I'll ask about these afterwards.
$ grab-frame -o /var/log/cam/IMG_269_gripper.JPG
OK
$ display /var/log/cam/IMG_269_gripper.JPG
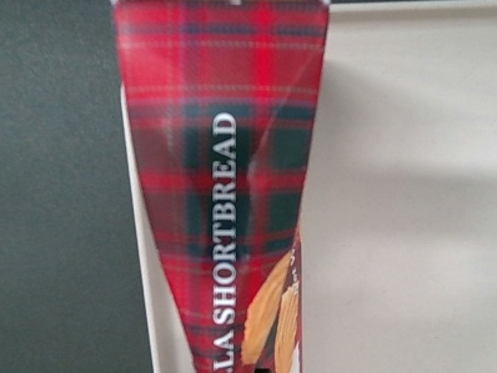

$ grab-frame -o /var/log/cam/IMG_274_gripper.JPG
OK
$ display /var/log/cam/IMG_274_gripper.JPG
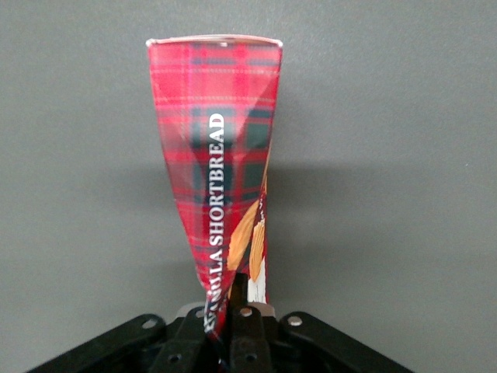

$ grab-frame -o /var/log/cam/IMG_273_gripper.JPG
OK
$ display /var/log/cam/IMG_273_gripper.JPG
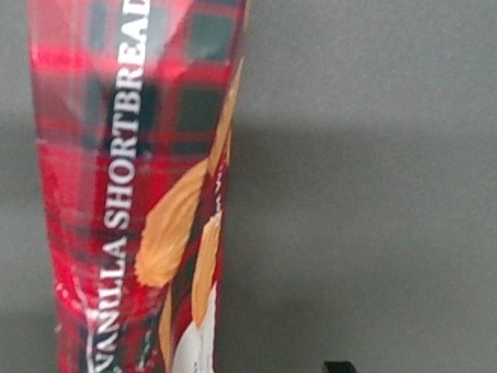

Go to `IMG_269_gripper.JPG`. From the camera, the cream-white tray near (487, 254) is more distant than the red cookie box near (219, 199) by 13.8 centimetres.
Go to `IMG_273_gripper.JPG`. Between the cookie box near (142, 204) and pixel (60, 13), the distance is 3.6 centimetres.
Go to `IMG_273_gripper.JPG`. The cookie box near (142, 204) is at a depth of 10.6 centimetres.
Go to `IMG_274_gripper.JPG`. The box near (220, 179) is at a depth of 8.6 centimetres.
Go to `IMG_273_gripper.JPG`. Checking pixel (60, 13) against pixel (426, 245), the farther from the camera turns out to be pixel (426, 245).
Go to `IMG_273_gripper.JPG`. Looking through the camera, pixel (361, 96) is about 21.4 centimetres away.
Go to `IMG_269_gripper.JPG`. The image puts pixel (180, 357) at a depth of 22.9 centimetres.
